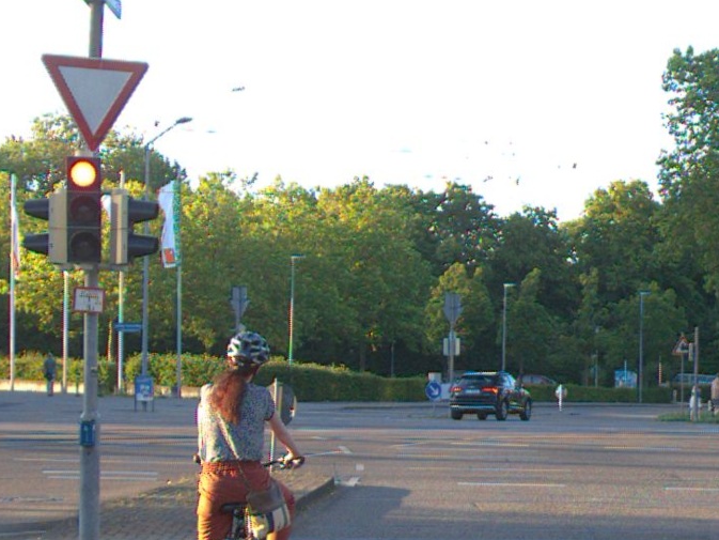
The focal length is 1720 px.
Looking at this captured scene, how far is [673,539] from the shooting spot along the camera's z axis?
17.4m

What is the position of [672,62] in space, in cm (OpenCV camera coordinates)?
(1237, -786, 6810)

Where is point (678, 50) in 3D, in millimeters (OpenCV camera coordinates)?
(12789, -8436, 68916)

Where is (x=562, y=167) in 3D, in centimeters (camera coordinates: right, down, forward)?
(450, -219, 3835)

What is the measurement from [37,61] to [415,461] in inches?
645

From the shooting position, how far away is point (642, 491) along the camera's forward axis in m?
24.2

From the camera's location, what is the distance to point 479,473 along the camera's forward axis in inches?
1063

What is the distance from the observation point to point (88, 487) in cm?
2389

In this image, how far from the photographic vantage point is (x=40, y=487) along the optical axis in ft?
78.0

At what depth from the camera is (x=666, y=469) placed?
28164mm

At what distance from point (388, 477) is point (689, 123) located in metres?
44.6

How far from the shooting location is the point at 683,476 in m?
26.7

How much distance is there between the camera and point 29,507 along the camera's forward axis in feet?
67.2

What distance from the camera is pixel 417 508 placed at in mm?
20685
